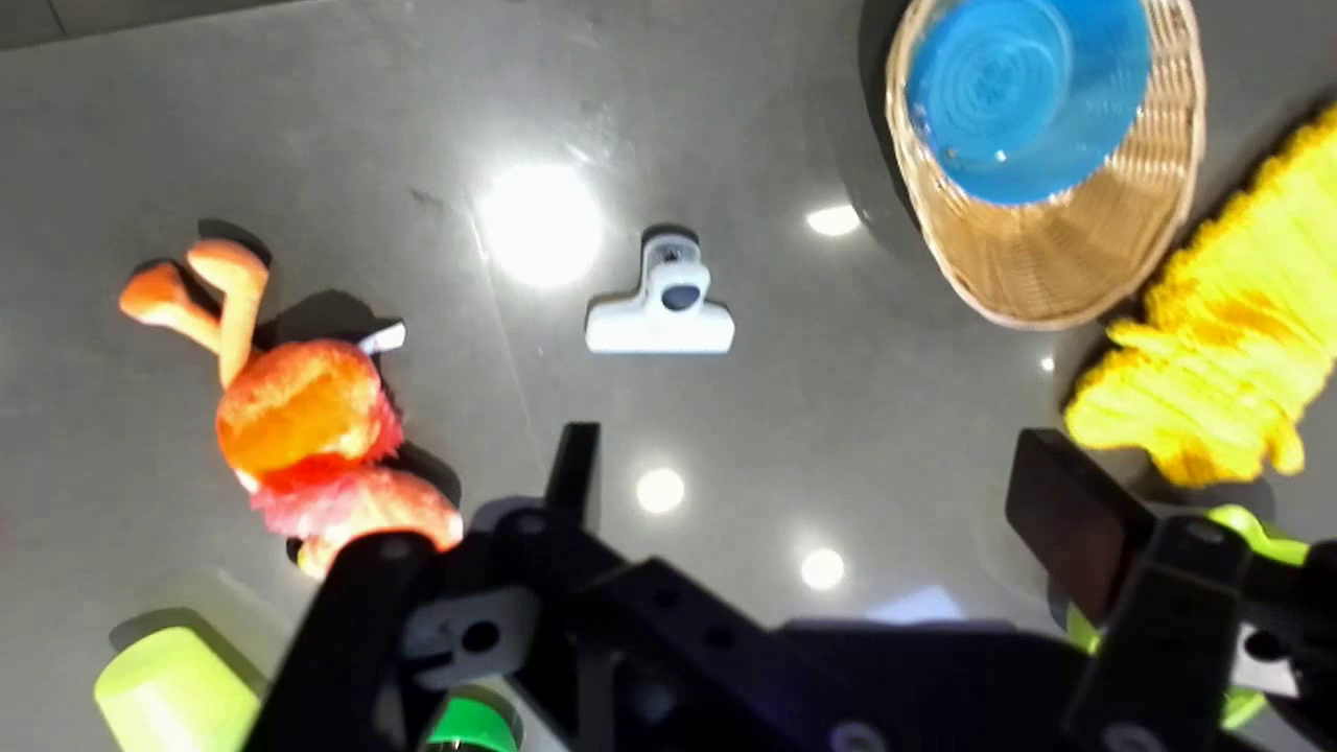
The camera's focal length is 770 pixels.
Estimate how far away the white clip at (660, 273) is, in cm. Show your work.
True size ≈ 7.5 cm
Edge pixels: (660, 225), (660, 353)
Size in the image = 353 - 225 = 128 px
Distance = focal length * true size / size in the image = 770 * 7.5 / 128 = 45.1 cm
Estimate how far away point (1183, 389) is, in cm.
51.7
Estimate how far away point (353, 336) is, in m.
0.43
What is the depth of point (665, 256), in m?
0.44
